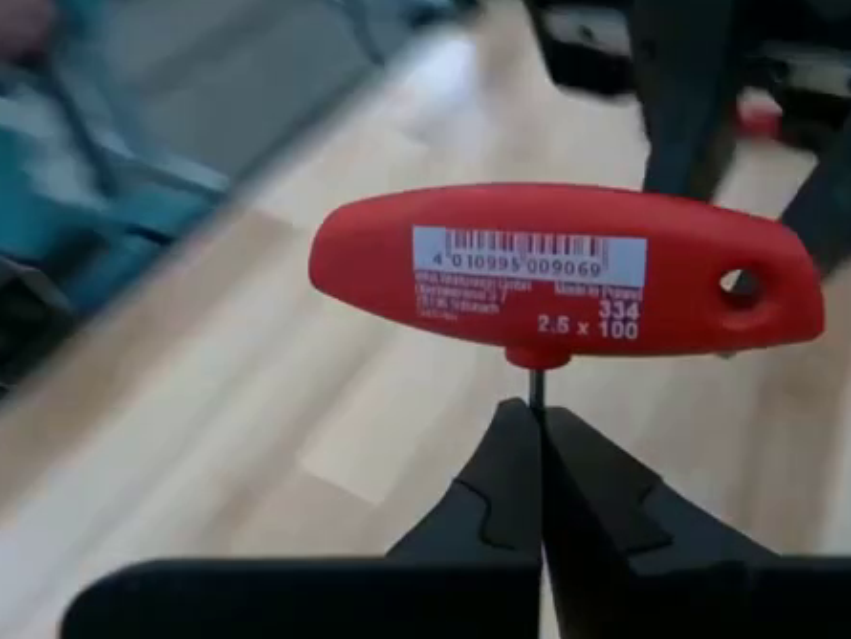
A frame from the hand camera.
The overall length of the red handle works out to 0.08 m.
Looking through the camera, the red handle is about 0.09 m away.
